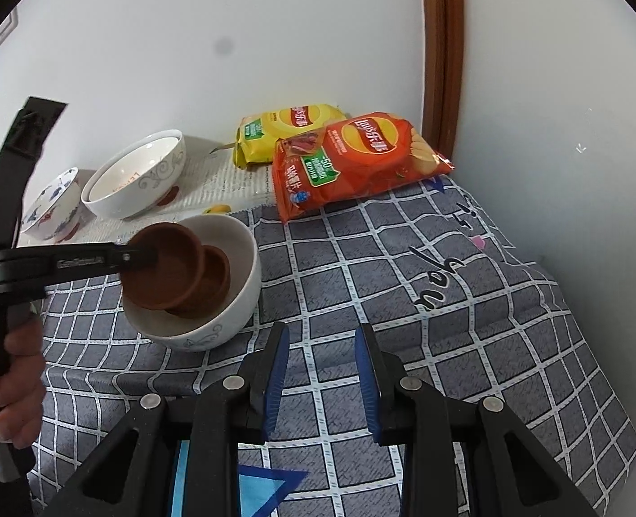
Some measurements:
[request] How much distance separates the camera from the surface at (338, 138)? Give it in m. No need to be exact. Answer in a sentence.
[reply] The range from the camera to the surface at (338, 138) is 0.29 m.
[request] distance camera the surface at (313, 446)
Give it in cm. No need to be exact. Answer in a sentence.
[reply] In camera coordinates, the surface at (313, 446) has a depth of 15 cm.
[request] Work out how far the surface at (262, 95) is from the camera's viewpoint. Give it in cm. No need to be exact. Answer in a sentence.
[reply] The range from the camera to the surface at (262, 95) is 41 cm.
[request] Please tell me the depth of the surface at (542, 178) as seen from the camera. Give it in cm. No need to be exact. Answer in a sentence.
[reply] From the lens, the surface at (542, 178) is about 27 cm away.
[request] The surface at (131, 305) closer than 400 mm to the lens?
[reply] yes
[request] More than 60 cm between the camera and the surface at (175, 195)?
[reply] no
